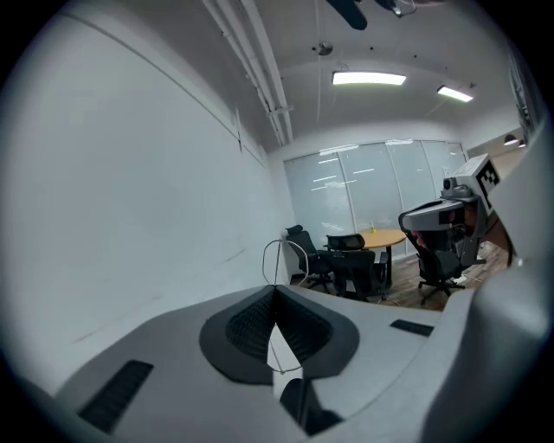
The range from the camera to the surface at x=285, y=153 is eight feet.
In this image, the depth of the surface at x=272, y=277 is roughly five feet.
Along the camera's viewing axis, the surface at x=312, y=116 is seven feet out.
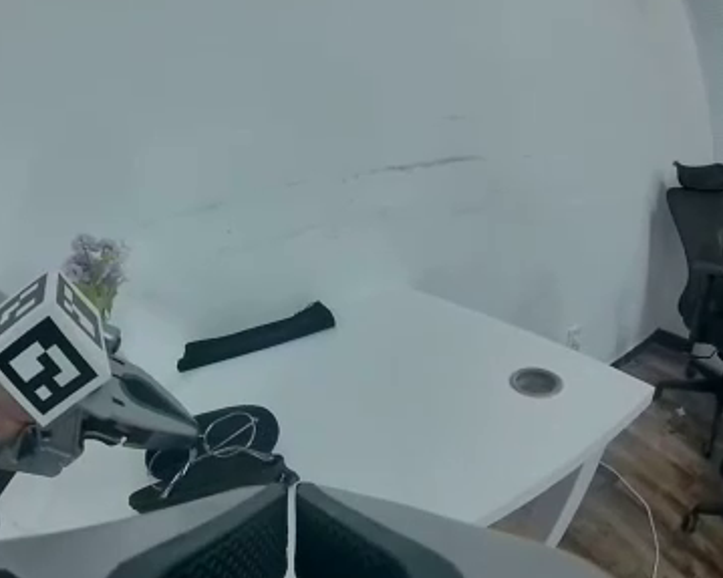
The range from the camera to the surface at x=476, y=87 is three feet.
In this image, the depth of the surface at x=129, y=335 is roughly two feet.
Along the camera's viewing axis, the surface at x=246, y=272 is two feet out.
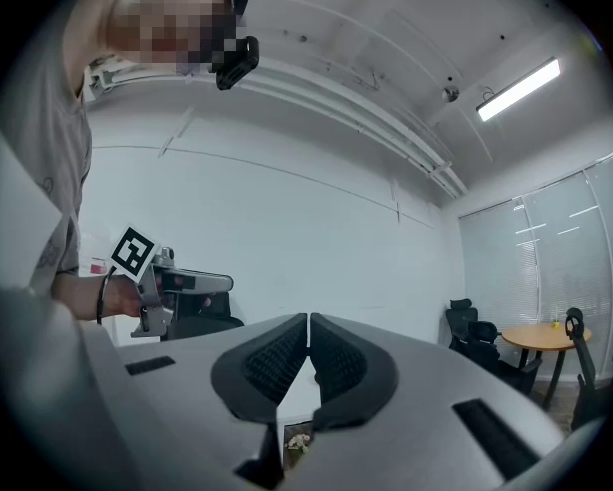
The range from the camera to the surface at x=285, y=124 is four feet.
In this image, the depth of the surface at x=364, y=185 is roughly five feet.
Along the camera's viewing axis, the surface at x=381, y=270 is four feet out.
